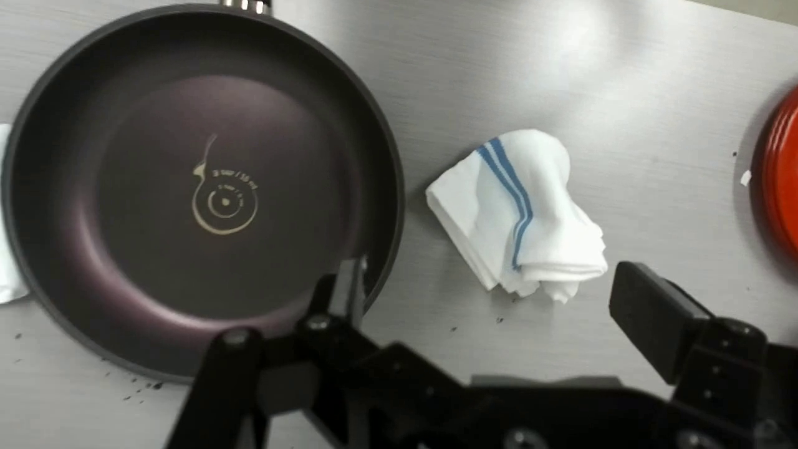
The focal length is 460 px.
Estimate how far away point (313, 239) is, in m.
0.437
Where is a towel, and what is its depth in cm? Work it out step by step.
Pixel: (525, 236)
Edges: (466, 261), (568, 194)
Span in the image = sqrt((568 - 466)**2 + (261 - 194)**2) = 122 px
Actual span ~ 11.3 cm
Depth = focal length * actual span / span in the image = 460 * 11.3 / 122 = 42.6 cm
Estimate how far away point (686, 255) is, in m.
0.502
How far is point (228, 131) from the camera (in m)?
0.419
